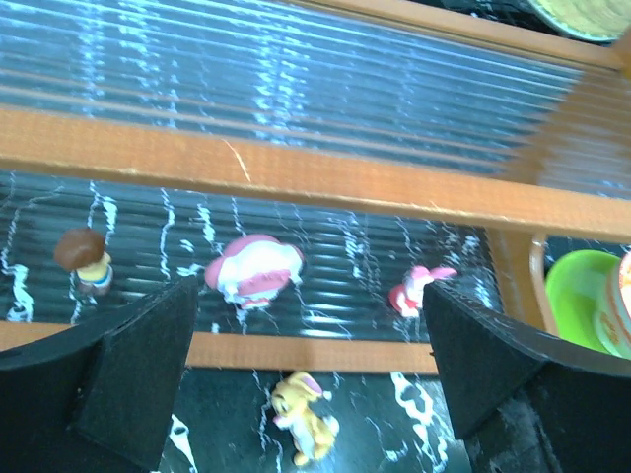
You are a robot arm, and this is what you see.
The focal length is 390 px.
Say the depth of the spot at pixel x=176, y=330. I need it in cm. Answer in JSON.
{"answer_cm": 12.6}

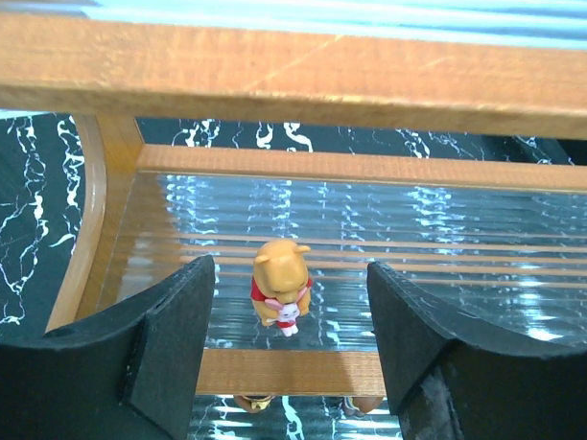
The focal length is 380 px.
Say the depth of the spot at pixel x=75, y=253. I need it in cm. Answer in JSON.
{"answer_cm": 17.9}

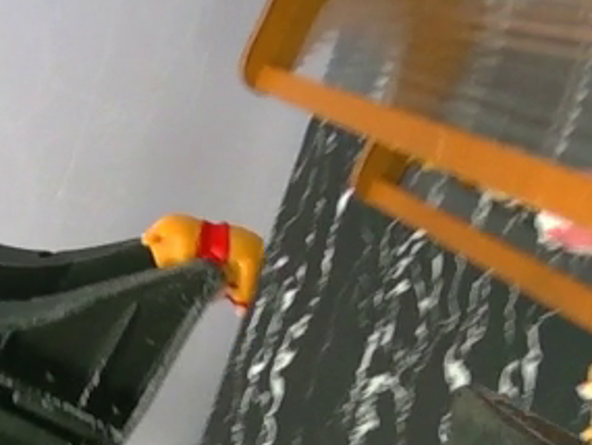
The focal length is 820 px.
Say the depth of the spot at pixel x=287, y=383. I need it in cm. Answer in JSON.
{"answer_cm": 73.6}

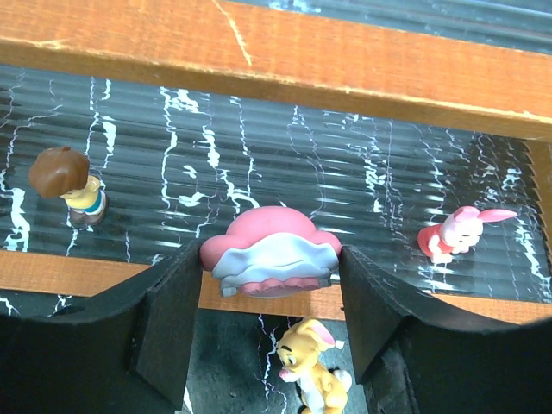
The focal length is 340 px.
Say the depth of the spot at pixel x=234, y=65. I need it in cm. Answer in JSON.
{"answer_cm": 7.2}

